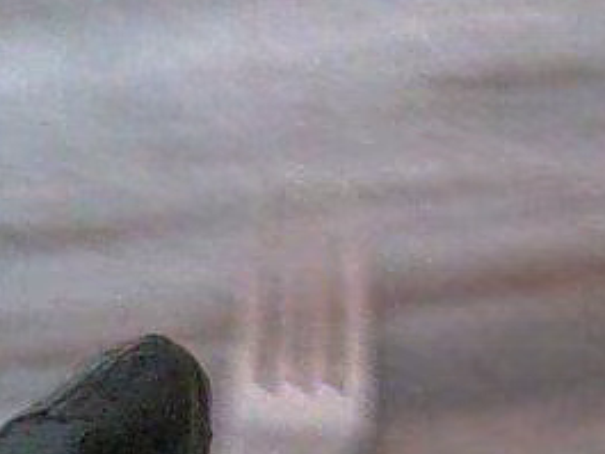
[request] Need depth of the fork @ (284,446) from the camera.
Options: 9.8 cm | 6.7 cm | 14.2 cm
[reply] 14.2 cm
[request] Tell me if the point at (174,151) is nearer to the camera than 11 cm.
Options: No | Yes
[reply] No
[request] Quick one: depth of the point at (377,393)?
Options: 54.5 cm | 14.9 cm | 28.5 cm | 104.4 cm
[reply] 14.9 cm
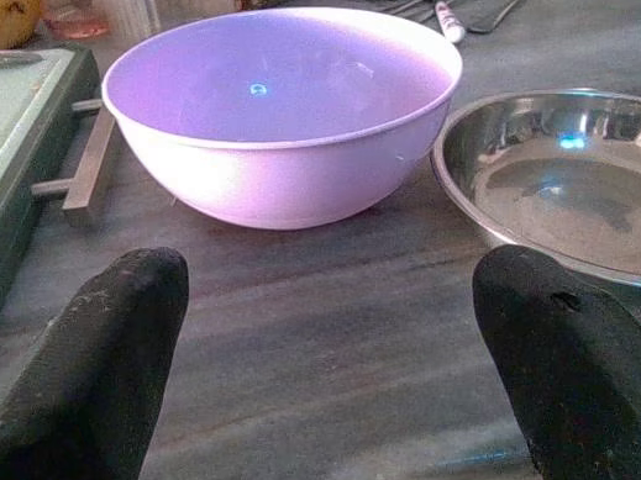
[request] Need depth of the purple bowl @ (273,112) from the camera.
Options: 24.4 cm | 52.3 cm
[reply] 24.4 cm
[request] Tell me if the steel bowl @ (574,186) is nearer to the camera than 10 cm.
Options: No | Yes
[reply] No
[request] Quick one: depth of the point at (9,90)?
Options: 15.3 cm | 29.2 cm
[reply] 29.2 cm
